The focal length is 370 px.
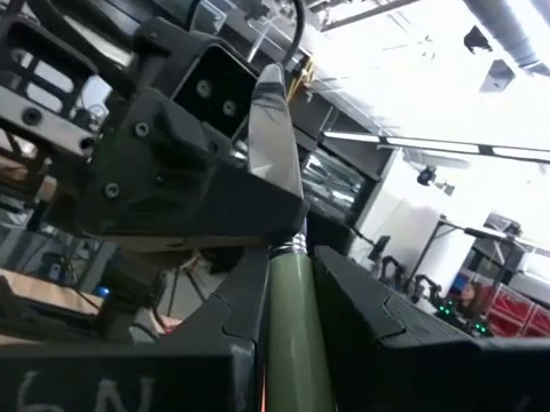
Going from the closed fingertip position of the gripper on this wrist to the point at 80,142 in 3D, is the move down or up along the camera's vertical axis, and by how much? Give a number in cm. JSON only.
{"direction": "up", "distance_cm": 4.2}

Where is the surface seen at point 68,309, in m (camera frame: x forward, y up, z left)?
(0.564, -0.161, 0.320)

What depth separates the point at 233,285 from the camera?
3.10 inches

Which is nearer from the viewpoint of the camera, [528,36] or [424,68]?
[528,36]

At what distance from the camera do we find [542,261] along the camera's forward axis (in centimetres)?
438.8

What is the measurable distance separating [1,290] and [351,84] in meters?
4.42

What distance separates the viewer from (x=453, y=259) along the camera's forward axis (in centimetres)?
410.2

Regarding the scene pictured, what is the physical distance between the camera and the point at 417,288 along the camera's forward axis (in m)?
3.95

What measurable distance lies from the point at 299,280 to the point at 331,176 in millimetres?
5036

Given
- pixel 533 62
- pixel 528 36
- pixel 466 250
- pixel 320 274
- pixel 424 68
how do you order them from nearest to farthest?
pixel 320 274 < pixel 528 36 < pixel 533 62 < pixel 424 68 < pixel 466 250

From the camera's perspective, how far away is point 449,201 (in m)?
4.63

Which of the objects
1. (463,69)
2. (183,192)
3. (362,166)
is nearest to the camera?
(183,192)

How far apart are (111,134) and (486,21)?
8.570 ft

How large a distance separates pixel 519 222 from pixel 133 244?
511.2cm

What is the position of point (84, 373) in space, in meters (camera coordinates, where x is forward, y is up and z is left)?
(0.034, -0.016, 0.018)

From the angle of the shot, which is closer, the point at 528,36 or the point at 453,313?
the point at 528,36

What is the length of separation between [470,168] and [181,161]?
512.2 cm

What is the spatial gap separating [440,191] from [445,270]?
1103 millimetres

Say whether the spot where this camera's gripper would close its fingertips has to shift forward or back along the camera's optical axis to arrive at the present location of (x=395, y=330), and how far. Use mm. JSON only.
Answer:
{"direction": "back", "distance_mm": 46}

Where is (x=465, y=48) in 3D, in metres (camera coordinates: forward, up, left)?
(3.031, 1.274, -1.541)

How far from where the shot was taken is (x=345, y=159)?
504.7cm

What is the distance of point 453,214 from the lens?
4.57 metres

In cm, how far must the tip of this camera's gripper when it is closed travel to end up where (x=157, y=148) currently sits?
7.1

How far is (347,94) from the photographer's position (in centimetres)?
458.2

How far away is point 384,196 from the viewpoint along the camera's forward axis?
4950mm

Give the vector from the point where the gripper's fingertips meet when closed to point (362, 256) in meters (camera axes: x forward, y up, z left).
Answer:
(4.537, -0.611, -1.071)

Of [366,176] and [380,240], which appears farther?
[366,176]
